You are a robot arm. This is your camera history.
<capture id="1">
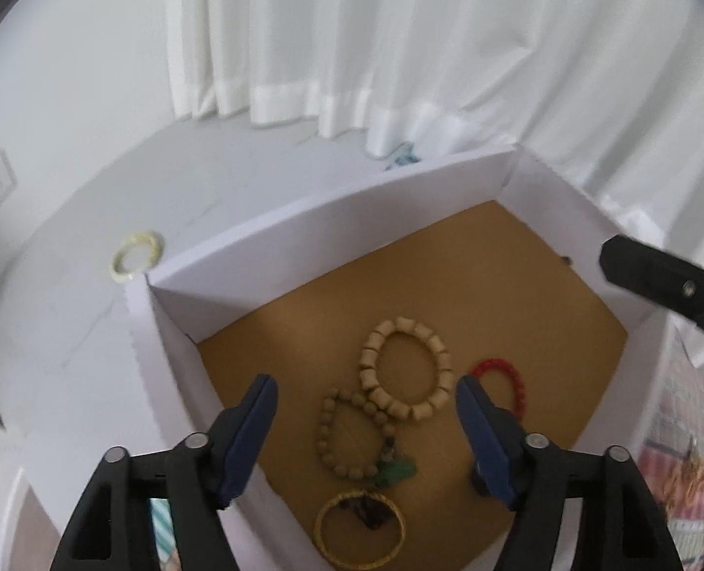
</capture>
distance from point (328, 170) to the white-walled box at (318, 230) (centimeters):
24.1
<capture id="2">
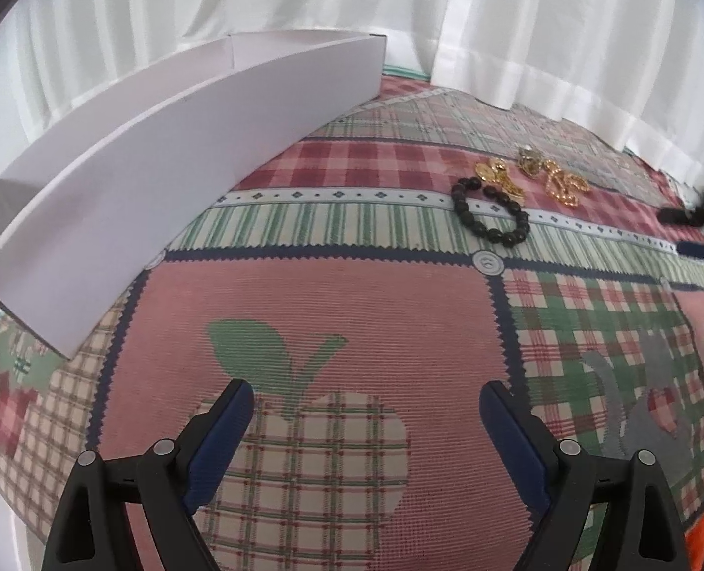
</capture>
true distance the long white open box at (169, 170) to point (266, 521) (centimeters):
21.8
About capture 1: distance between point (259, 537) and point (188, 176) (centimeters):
50.2
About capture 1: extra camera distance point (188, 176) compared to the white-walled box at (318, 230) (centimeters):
18.2
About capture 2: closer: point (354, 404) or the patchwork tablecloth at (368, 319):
point (354, 404)
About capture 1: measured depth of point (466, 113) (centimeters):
36.3
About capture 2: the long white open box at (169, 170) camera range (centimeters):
17.6
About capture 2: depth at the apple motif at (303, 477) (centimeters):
11.8
